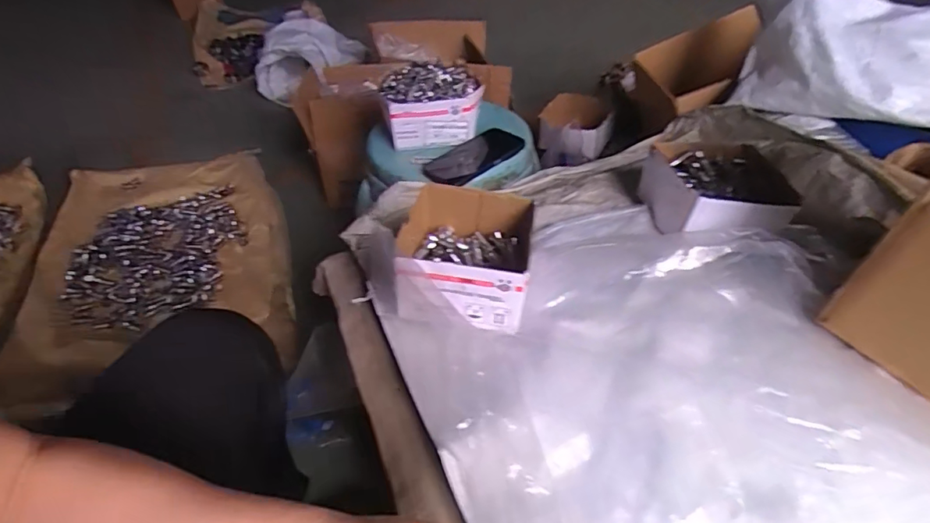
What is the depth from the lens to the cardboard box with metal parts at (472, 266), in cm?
56.7
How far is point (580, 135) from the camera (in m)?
1.099
